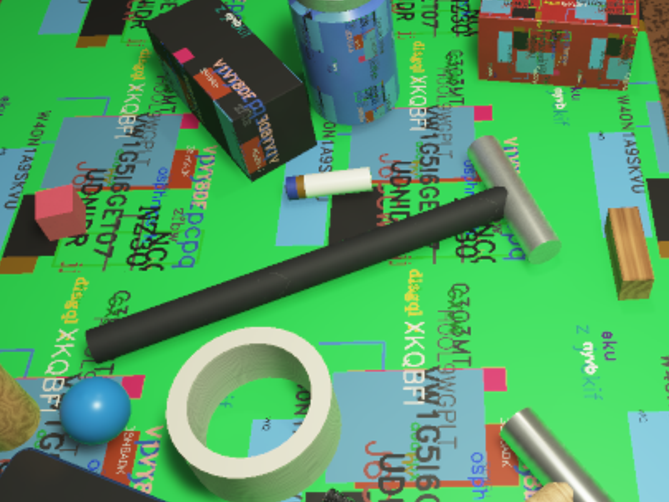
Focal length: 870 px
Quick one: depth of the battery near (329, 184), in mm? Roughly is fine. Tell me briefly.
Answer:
Close to 674 mm.
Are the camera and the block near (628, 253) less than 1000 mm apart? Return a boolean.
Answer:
true
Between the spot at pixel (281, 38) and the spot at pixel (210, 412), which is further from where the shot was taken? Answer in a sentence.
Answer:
It's the spot at pixel (281, 38).
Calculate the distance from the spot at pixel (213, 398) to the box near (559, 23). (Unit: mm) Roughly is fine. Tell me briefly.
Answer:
Just about 384 mm.
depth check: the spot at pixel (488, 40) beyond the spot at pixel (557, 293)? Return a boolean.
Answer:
true
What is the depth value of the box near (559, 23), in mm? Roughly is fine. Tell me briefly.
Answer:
About 670 mm.
